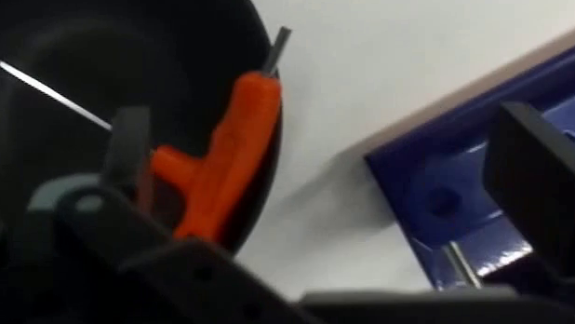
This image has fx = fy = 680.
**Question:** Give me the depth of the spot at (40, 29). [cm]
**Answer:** 31 cm

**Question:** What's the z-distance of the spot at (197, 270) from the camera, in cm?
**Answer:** 9 cm

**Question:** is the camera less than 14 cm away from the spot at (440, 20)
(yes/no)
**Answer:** no

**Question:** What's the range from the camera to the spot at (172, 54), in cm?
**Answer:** 31 cm

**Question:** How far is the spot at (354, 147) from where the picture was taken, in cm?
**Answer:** 32 cm

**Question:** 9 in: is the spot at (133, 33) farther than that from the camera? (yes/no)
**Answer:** yes

